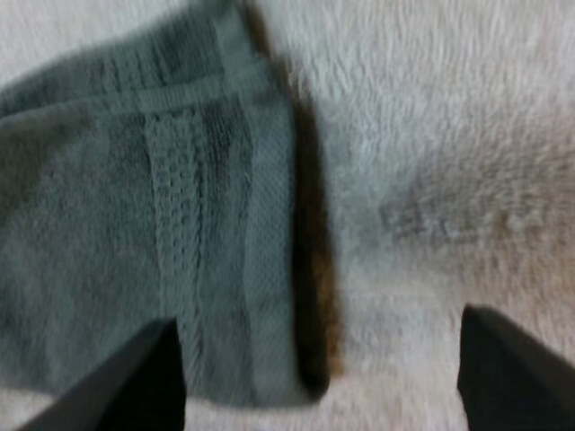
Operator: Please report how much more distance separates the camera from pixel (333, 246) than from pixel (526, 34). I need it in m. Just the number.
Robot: 0.030
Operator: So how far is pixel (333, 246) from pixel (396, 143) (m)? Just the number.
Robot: 0.036
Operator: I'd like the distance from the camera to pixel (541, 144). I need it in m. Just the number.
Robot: 0.136
